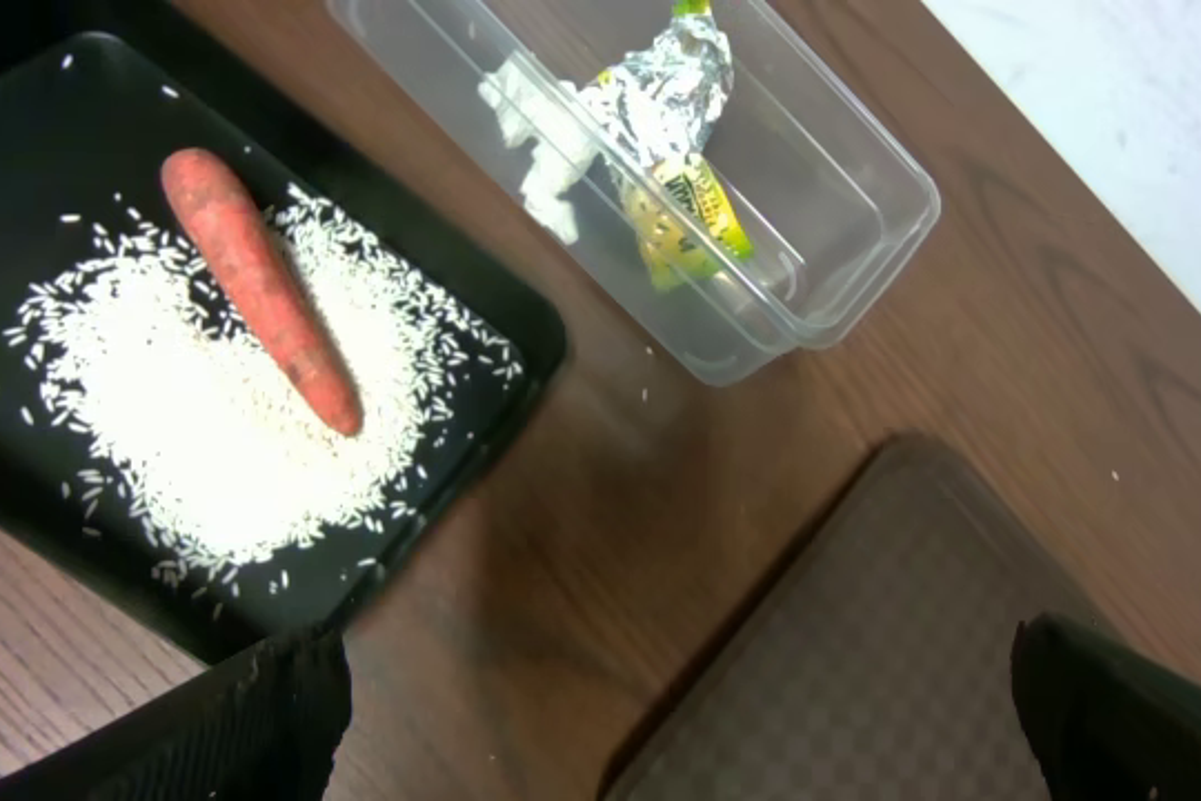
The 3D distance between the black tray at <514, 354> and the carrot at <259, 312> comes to 10.8 centimeters.
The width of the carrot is 2.7 centimeters.
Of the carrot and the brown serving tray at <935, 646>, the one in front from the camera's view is the carrot.
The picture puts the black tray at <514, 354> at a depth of 34.7 centimeters.
